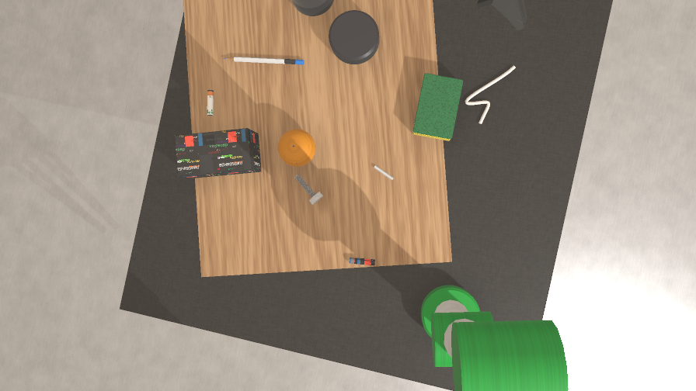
| nearer to lens (pixel 133,88 / the battery located at 210,102) | the battery located at 210,102 |
| measured distance the sponge located at 437,106 to the can located at 354,36 | 18 centimetres |
| the sponge located at 437,106 camera depth | 90 centimetres |
| depth to the can located at 354,36 | 91 centimetres |
| additional distance pixel 644,388 beyond the box located at 217,153 | 71 centimetres |
| pixel 572,218 distance from lens | 162 centimetres |
| depth of pixel 283,83 | 96 centimetres |
| 3D dist pixel 207,140 to the battery located at 210,102 | 10 centimetres |
